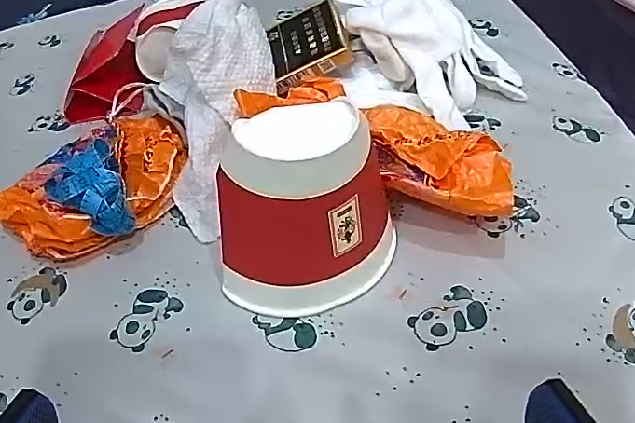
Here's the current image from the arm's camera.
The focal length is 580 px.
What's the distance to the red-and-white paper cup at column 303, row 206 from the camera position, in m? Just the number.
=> 0.212
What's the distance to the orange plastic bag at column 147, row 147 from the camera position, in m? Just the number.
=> 0.311
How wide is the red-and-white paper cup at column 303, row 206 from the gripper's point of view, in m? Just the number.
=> 0.069
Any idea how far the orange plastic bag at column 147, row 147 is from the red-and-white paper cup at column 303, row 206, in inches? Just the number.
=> 5.3
